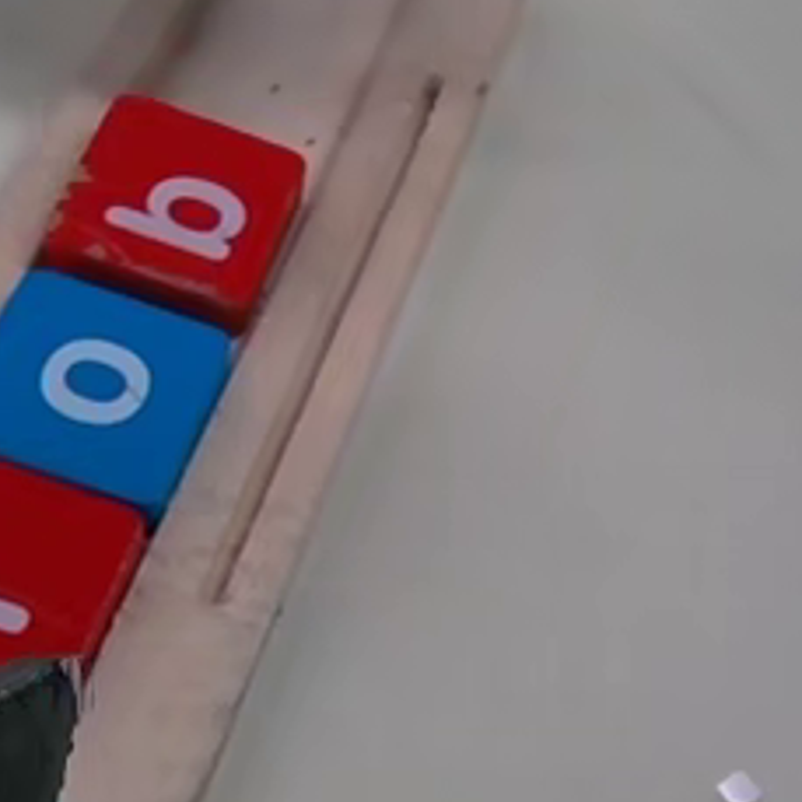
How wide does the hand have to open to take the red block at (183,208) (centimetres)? 3.1 cm
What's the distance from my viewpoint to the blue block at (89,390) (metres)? 0.186 m
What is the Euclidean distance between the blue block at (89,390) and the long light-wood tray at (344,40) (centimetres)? 8.3 cm
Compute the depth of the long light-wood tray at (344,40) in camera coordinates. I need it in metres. 0.227 m
